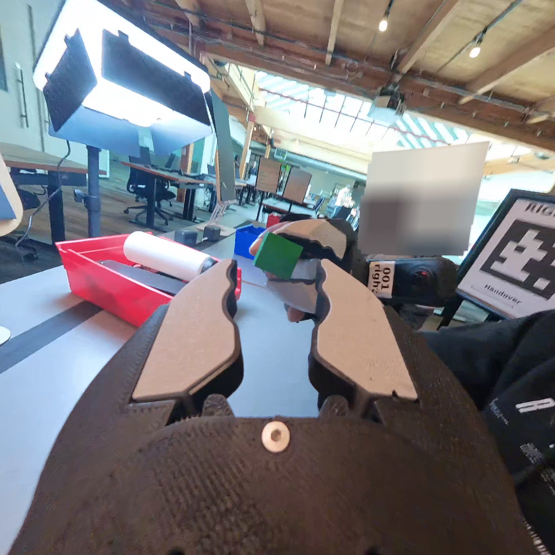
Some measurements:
Find the depth of the point at (20, 262).
Answer: ~1.73 m.
The point at (408, 2) — depth?
Answer: ~2.81 m.
Distance of the point at (436, 387) from the lens?
Answer: ~0.06 m.
how much farther is the point at (34, 219) compared to the point at (182, 336)
Answer: ~2.42 m.
Measure the point at (20, 262) to the point at (260, 41), straight line.
Answer: ~4.87 m.
